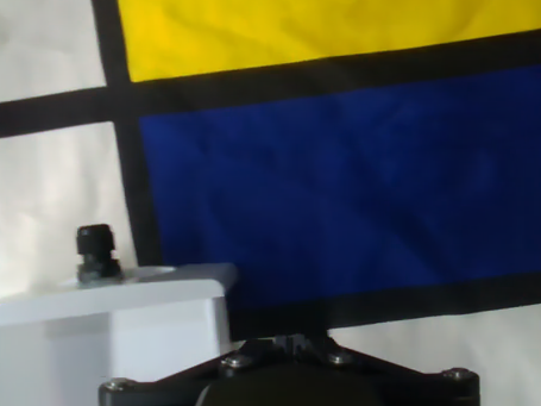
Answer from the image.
How far is the drawer at (x=94, y=337) from where the picture was taken, in millimetres?
427 millimetres

What's the camera's distance to the point at (x=383, y=337), in millimetres?
418 millimetres

is the point at (x=446, y=72) nearer to camera compared to the point at (x=159, y=292)
Write 1 for yes and 0 for no.
0

Camera-to-point at (x=125, y=305) range, in millimetres?
339 millimetres

From where this photo was taken, how far away is the point at (x=466, y=89), in millimetres?
406 millimetres

Camera-to-point at (x=96, y=353) range, in millimetres?
427 millimetres

please estimate depth for the point at (x=432, y=63)
In millimetres, please.
406 millimetres

